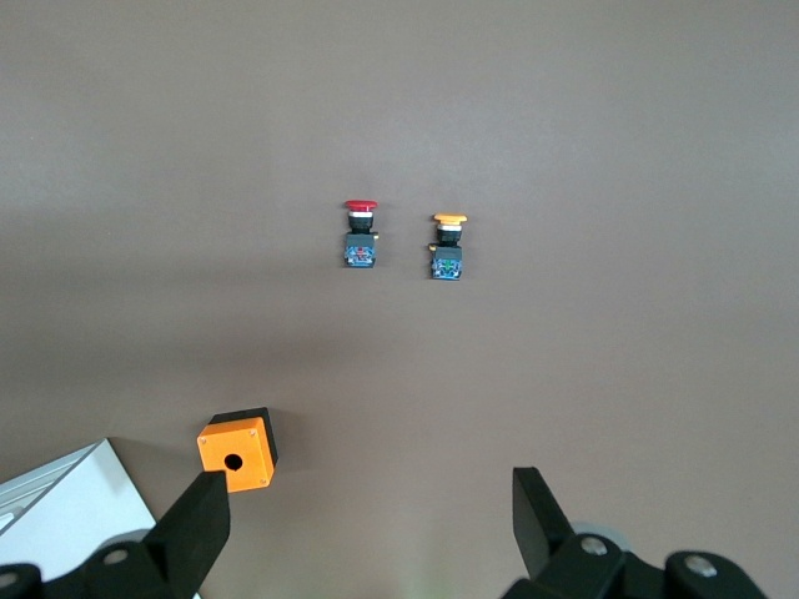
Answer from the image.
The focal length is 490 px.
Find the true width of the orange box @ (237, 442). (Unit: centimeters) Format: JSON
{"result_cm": 8.6}

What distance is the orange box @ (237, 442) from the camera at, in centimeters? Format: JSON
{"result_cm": 56.8}

